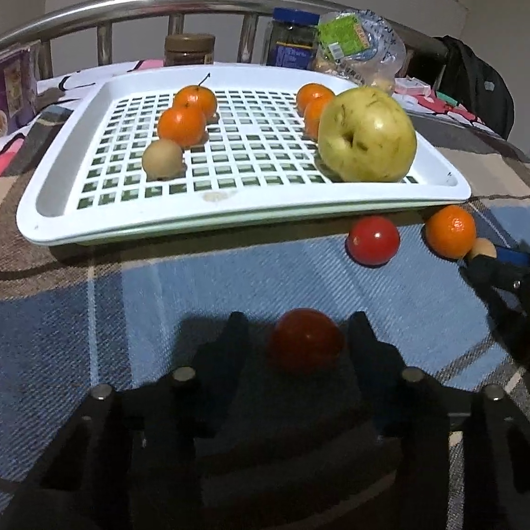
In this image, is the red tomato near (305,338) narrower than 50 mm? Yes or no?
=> yes
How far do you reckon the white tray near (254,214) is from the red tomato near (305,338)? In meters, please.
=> 0.062 m
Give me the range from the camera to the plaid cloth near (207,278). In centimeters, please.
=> 14.2 cm
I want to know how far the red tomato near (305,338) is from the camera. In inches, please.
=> 4.2 in
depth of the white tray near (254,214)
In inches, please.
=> 5.2 in
